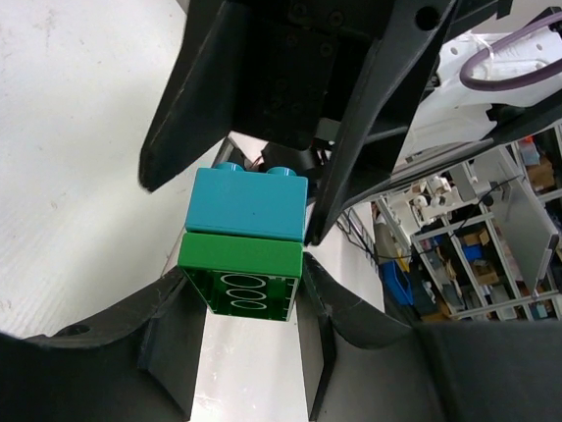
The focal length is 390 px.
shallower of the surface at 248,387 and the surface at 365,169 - the surface at 365,169
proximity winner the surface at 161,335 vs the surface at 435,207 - the surface at 161,335
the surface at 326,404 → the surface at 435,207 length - 1544 mm
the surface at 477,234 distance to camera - 4315 mm
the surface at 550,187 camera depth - 3746 mm
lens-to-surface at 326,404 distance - 75 mm
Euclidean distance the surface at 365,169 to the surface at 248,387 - 334 mm
